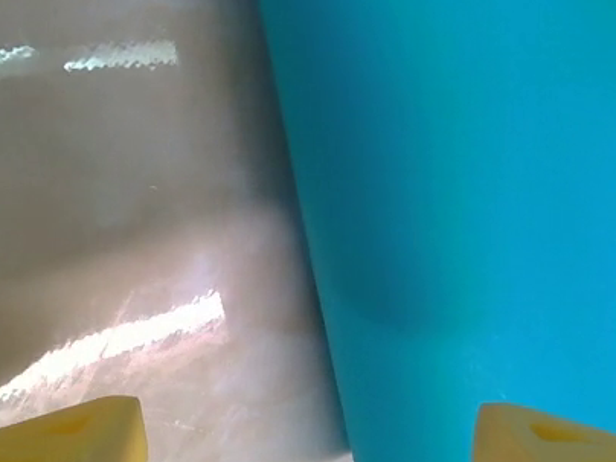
the sheet located at 453,144 distance from viewpoint	10.7 cm.
farther of the spot at 134,122 and the spot at 267,311	The spot at 267,311.
farthest of the spot at 391,266 and the spot at 554,424	The spot at 391,266.
